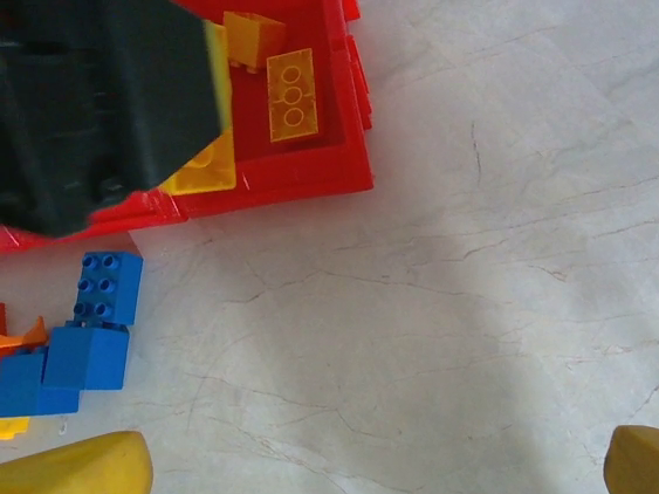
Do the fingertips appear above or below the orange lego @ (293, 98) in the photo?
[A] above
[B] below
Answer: [B]
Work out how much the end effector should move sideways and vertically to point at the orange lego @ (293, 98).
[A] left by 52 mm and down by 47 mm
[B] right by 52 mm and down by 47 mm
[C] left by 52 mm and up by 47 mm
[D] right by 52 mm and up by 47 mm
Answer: [C]
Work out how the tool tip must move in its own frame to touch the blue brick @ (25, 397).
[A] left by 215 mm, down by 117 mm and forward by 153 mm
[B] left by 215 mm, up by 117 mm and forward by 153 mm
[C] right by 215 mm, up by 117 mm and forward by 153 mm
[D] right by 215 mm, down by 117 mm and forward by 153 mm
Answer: [A]
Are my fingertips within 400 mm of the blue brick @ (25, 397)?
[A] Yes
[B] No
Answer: [A]
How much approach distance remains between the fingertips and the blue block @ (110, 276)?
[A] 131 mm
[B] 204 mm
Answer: [B]
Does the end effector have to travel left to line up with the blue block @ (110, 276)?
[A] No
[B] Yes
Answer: [B]
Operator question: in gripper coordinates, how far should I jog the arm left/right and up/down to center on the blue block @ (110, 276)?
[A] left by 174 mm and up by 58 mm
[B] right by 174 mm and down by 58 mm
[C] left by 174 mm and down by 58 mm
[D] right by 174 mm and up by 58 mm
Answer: [C]
